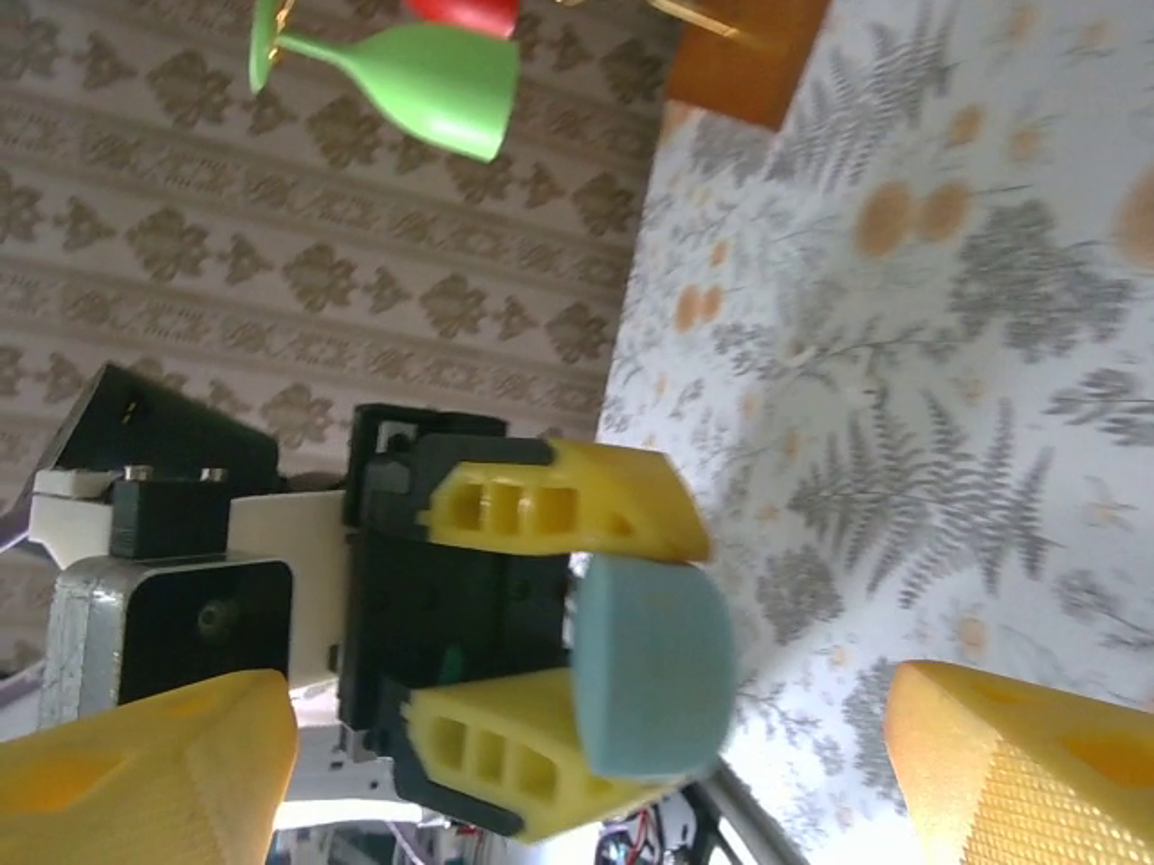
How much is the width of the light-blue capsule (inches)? About 1.2 in.
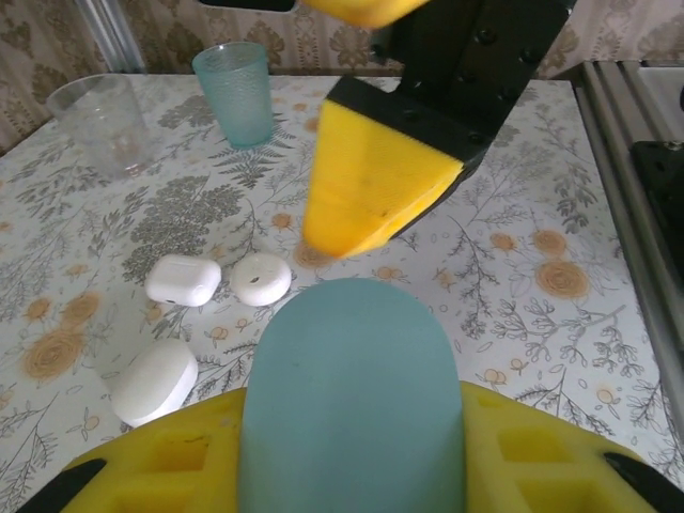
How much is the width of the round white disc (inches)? About 1.9 in.
